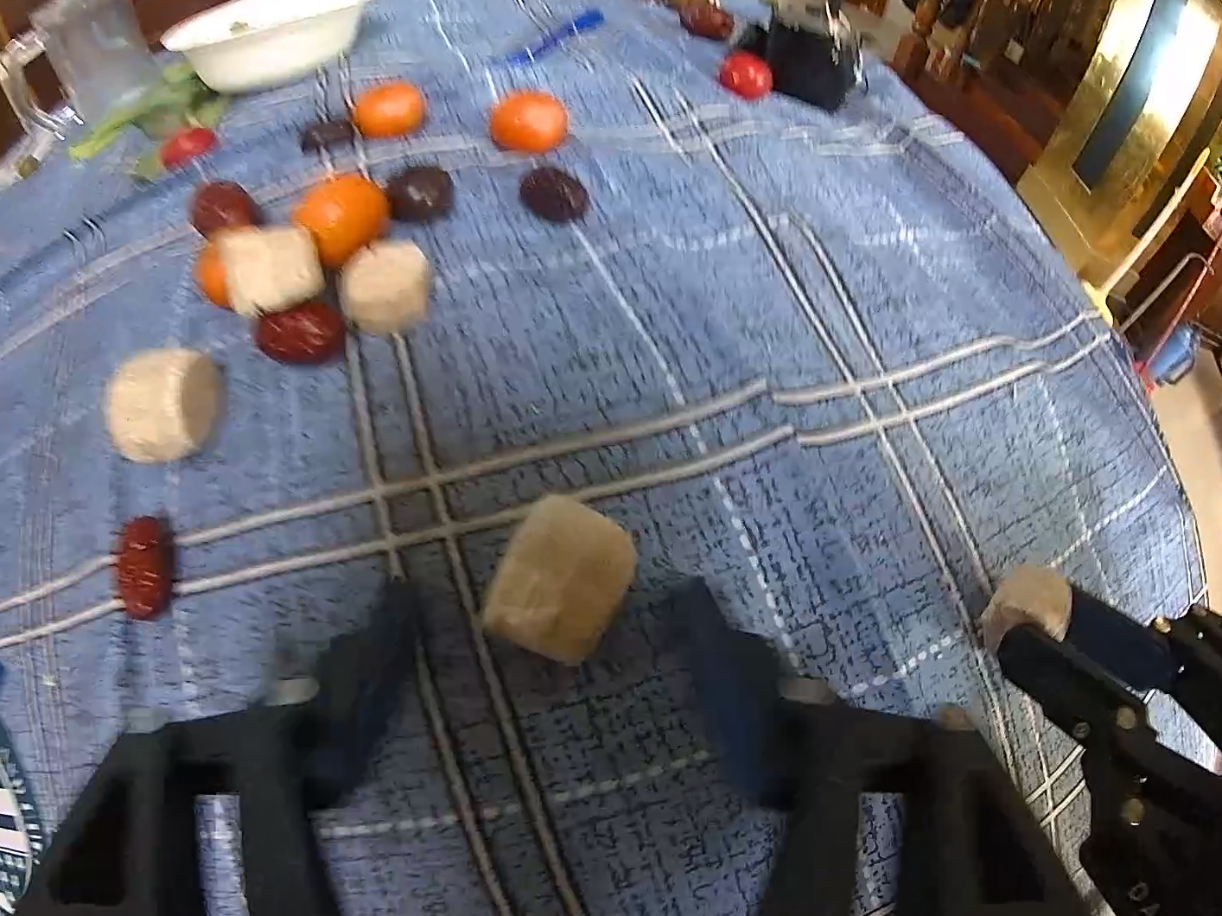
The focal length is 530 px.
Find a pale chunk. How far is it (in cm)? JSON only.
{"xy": [568, 564], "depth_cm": 10.6}
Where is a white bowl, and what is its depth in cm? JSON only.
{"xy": [256, 41], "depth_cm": 20.9}
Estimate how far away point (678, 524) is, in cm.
13.3
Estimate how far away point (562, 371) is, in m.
0.155
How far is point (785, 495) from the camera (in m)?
0.136
